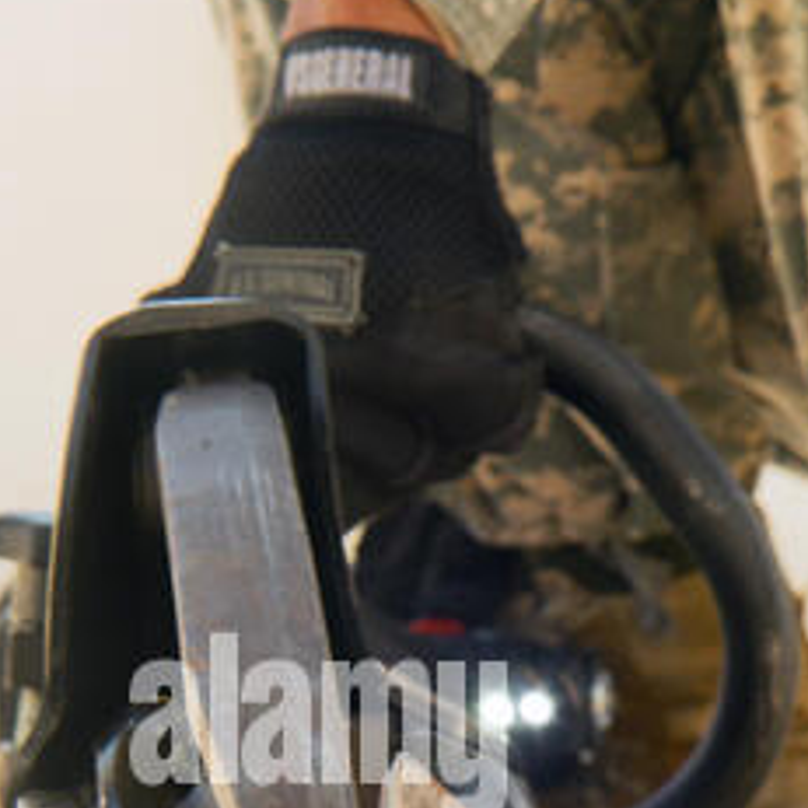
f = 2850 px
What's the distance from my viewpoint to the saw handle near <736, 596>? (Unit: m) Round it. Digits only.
0.97

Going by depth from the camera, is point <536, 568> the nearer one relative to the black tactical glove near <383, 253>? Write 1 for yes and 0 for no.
0

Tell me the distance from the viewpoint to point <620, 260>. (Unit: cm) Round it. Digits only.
110

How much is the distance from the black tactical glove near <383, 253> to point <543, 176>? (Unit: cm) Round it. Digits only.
29

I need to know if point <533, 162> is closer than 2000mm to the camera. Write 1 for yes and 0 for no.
1

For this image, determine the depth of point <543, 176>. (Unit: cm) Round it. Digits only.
109

